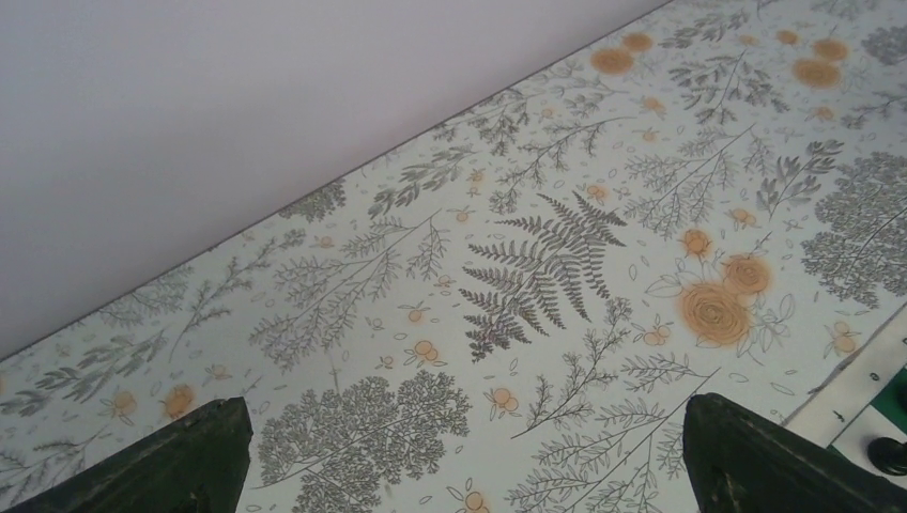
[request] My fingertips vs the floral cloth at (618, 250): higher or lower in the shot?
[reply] The fingertips are lower in the shot.
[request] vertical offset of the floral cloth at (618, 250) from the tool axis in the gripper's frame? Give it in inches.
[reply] The gripper should go 2.6 inches down.
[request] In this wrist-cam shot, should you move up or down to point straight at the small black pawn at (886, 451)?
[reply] Should be down.
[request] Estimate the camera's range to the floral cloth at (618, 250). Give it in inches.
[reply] That's 13.2 inches.
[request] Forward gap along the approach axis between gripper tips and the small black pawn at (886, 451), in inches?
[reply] 4.5 inches forward.
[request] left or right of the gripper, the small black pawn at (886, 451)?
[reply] Going by the photo, right.
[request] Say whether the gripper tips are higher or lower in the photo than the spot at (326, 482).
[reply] In the photo, the gripper tips appear higher than the spot at (326, 482).
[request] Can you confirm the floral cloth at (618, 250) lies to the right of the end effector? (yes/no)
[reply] yes
